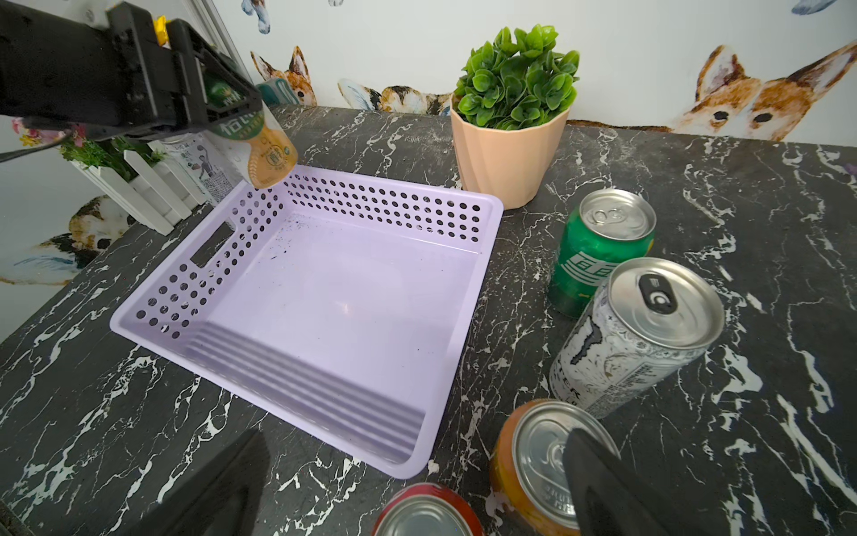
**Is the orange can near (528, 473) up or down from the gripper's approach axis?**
Shift down.

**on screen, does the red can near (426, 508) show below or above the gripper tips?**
The red can near (426, 508) appears below the gripper tips in the camera image.

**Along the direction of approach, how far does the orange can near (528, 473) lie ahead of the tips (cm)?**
Roughly 3.4 cm ahead of the tips.

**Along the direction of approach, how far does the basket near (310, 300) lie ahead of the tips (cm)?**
Roughly 26.2 cm ahead of the tips.

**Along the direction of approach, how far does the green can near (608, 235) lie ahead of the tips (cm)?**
Roughly 15.8 cm ahead of the tips.

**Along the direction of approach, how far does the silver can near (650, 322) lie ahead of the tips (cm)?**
Roughly 7.1 cm ahead of the tips.

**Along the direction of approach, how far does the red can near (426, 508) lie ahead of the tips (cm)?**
Roughly 2.5 cm ahead of the tips.

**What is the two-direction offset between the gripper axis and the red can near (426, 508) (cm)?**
Go 0.5 cm right and 8.4 cm down.

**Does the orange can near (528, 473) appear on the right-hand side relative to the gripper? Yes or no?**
Yes.

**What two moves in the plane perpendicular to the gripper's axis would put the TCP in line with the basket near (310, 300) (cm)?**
Shift 13.6 cm left and 11.2 cm down.

